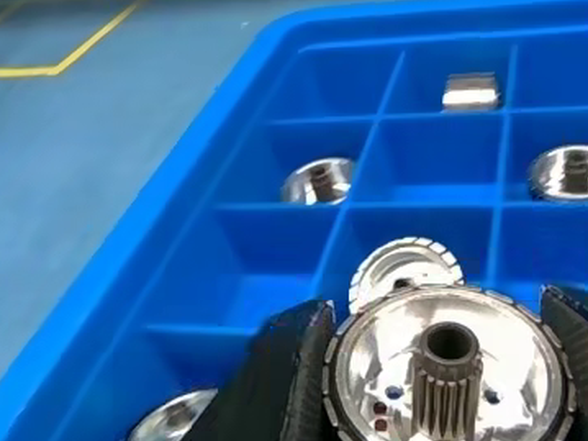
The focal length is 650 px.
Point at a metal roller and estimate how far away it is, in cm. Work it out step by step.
Location: (443, 427)
Edge pixels: (331, 422), (572, 422)
Apparent span = 572 − 331 = 241 px
True span ≈ 3.1 cm
Depth = focal length × true span / apparent span = 650 × 3.1 / 241 = 8.4 cm
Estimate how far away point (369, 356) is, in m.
0.089
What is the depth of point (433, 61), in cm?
26.9
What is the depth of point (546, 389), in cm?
8.5
